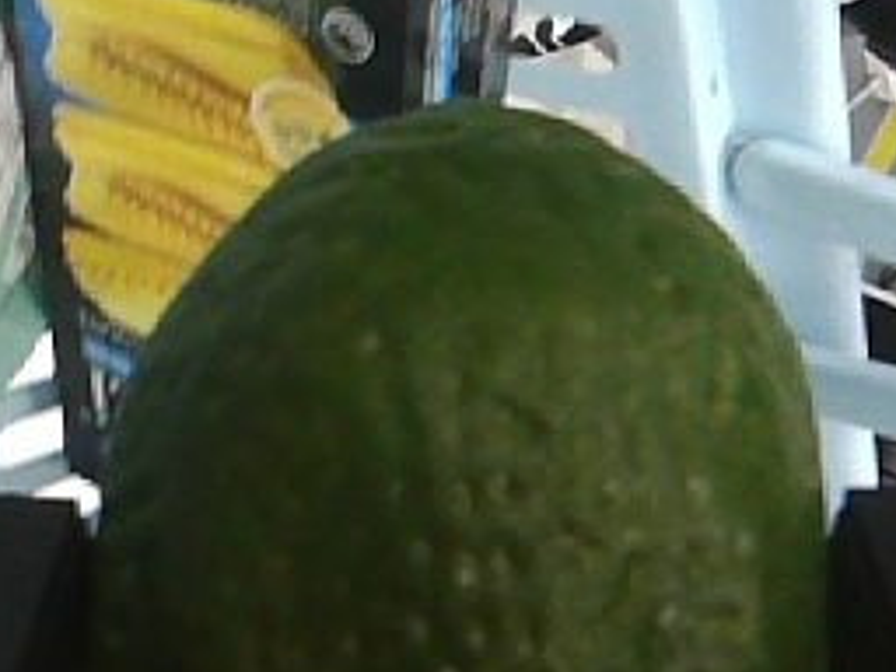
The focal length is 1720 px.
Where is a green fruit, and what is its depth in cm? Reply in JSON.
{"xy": [456, 645], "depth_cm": 9.4}
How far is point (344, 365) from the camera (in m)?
0.102
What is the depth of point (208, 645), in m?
0.100
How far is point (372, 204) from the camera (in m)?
0.112
